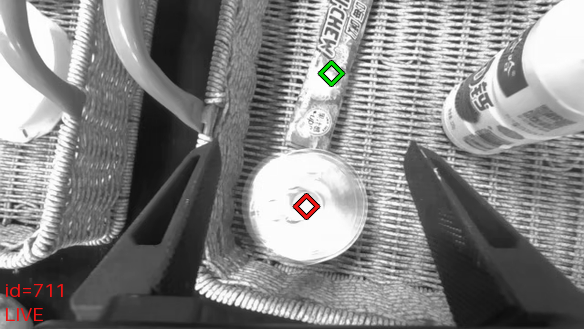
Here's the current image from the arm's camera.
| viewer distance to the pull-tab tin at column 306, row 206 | 7.0 inches |
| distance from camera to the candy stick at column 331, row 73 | 7.9 inches |
